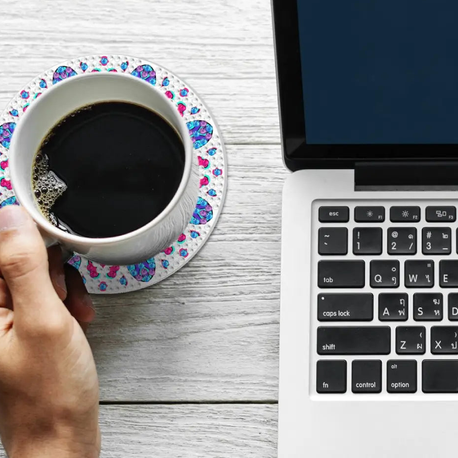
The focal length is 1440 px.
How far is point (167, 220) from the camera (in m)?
0.800
